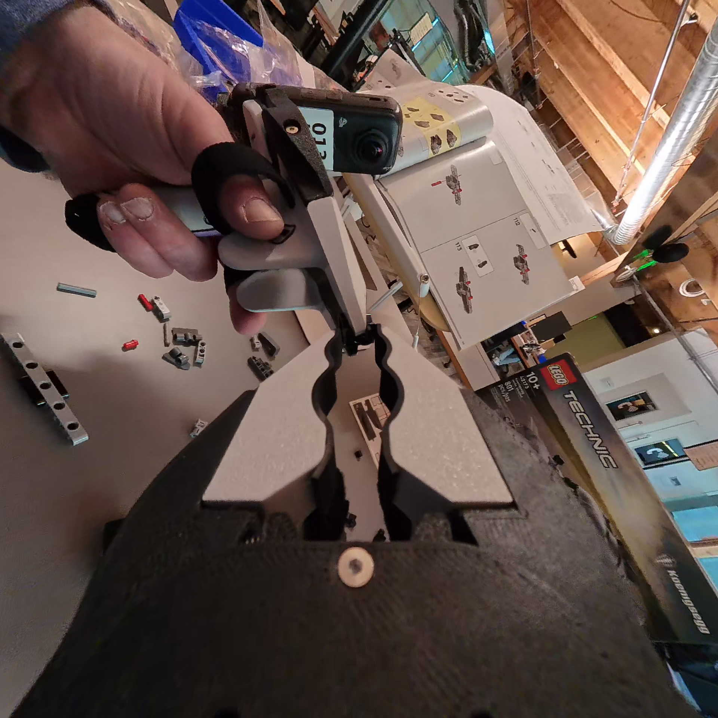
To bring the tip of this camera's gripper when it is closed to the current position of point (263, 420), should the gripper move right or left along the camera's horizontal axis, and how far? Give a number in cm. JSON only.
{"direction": "left", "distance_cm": 2.7}

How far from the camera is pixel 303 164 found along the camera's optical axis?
0.461 ft

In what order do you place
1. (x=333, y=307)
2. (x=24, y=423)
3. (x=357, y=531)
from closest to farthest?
(x=333, y=307) < (x=24, y=423) < (x=357, y=531)

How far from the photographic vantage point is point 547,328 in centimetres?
406.8

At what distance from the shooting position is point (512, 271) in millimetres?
405

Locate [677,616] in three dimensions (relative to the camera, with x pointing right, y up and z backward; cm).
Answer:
(39.9, -32.2, -37.7)

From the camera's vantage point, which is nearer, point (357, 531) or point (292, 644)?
point (292, 644)

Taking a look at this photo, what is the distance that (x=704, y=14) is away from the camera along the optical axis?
2.315 meters

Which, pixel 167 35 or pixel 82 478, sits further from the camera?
pixel 167 35

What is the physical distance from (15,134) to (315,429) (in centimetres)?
21.1

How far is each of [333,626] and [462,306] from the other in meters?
0.382

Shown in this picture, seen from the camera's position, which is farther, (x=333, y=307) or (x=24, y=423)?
(x=24, y=423)

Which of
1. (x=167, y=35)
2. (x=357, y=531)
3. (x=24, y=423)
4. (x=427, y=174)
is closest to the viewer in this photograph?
(x=24, y=423)

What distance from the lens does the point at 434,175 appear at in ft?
1.306

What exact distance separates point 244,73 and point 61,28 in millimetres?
598

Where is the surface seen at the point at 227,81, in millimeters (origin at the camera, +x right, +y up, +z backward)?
(-237, 502, -544)

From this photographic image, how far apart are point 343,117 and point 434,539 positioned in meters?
0.238

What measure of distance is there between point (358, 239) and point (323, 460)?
75.3 centimetres

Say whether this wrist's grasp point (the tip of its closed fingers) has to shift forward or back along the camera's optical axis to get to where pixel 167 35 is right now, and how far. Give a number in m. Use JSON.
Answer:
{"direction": "forward", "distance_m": 0.352}

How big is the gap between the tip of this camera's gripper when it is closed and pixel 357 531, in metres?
0.284

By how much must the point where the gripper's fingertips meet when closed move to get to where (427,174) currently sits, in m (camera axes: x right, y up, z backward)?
(0.090, 0.229, -0.245)

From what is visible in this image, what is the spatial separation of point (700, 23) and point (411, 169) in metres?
4.651

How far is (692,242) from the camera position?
4843mm

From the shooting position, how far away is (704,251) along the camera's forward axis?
4.741 meters

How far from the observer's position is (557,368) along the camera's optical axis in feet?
1.601

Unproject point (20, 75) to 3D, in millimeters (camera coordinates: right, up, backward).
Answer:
(-146, 122, -130)

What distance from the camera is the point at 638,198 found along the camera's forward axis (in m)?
3.678
